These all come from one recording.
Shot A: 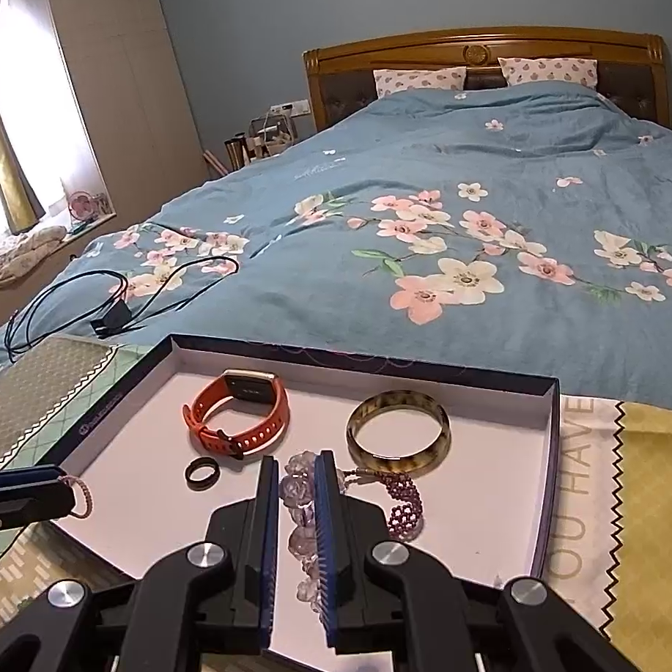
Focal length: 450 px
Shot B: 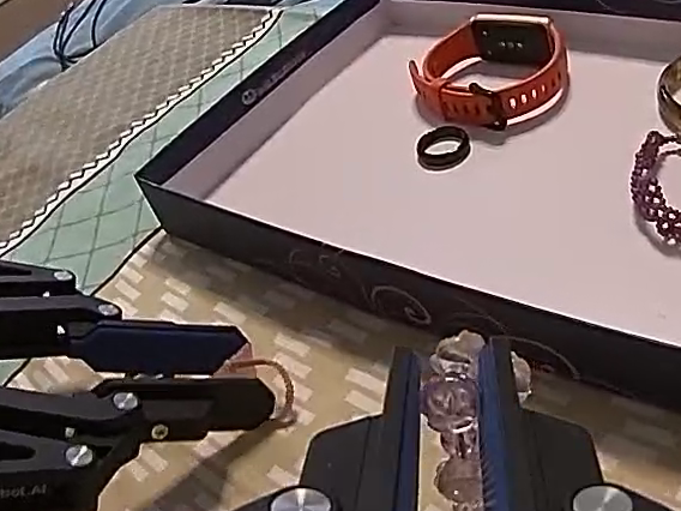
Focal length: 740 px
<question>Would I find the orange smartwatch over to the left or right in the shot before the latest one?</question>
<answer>left</answer>
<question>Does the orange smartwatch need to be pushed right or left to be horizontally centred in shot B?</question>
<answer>left</answer>
